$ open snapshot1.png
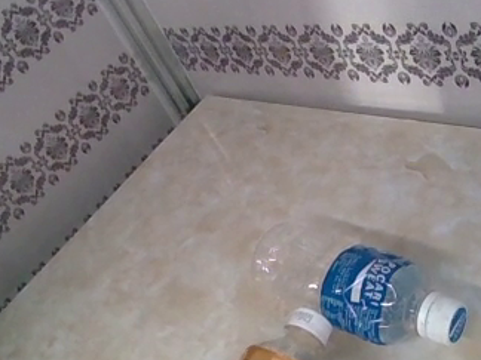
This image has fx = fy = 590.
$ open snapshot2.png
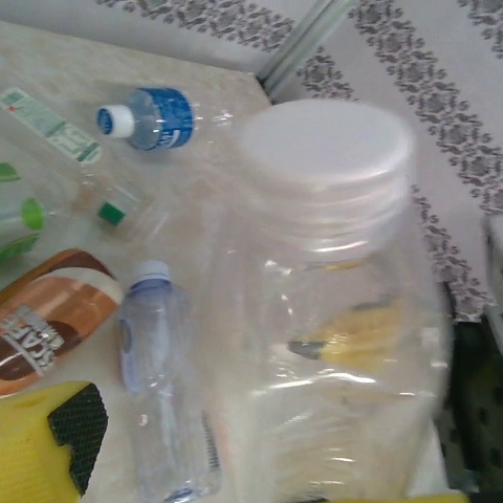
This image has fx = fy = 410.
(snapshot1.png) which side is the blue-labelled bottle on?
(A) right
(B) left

A

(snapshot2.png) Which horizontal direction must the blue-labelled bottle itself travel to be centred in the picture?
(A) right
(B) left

A

